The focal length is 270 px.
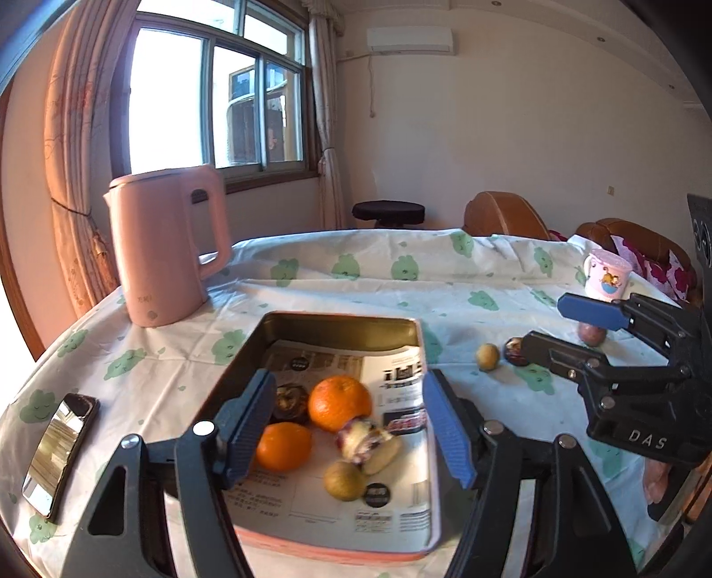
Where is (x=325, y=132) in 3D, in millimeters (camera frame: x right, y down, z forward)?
(-196, -1451, 1965)

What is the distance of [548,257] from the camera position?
1.376 feet

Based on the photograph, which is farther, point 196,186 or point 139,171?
point 139,171

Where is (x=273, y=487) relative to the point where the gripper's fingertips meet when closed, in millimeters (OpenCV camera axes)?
(-49, 87, 16)

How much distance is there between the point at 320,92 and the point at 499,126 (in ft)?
5.174

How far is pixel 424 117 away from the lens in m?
1.949

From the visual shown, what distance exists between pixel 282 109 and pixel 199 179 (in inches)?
79.68

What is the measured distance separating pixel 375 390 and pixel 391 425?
4.0cm

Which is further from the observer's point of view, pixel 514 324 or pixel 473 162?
pixel 473 162

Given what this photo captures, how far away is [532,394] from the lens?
20.4 centimetres

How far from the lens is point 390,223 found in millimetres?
2026

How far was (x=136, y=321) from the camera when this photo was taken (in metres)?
0.313

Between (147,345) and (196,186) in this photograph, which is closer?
(147,345)

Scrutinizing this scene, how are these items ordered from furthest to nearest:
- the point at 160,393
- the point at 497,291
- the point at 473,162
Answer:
the point at 473,162, the point at 497,291, the point at 160,393

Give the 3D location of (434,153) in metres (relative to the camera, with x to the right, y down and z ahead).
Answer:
(0.773, -1.355, 2.089)

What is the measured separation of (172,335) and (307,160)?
7.163 feet

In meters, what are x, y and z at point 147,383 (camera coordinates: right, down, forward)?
(-0.212, 0.084, 0.221)

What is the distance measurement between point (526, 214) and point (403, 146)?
1.434 m

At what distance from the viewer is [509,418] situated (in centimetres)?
18.5

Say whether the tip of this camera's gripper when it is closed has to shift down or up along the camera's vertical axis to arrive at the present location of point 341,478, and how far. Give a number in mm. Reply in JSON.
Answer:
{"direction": "down", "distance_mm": 67}

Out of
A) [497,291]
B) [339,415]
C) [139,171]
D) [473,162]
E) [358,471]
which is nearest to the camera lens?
[358,471]

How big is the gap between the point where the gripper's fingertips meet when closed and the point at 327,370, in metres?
0.125

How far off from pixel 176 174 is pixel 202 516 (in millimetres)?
376

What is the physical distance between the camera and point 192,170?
29.0cm

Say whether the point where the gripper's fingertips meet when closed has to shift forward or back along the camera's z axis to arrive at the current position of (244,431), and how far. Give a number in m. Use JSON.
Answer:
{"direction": "back", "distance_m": 0.051}

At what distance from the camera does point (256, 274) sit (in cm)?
41.2

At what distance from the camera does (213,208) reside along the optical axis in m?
0.330
